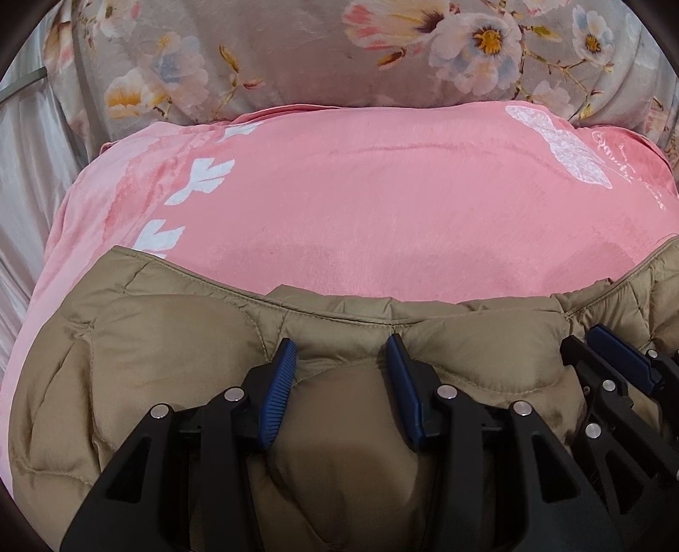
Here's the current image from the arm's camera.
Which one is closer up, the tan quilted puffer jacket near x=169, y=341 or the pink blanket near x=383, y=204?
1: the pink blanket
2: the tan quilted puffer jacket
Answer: 2
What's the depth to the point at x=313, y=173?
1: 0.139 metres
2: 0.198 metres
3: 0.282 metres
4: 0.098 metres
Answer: 3
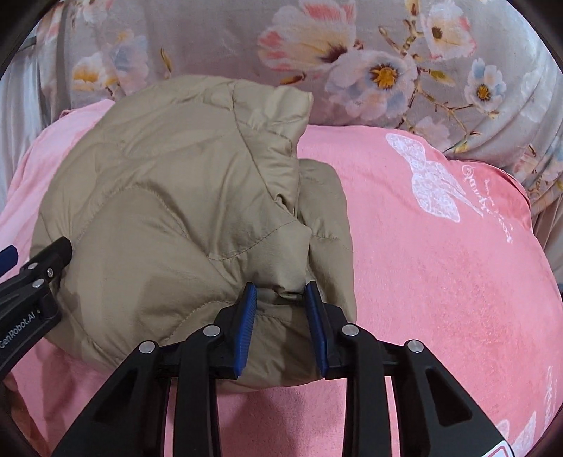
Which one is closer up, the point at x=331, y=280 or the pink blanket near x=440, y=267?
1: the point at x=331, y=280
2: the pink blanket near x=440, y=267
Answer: 1
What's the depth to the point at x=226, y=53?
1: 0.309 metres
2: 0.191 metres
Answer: 1
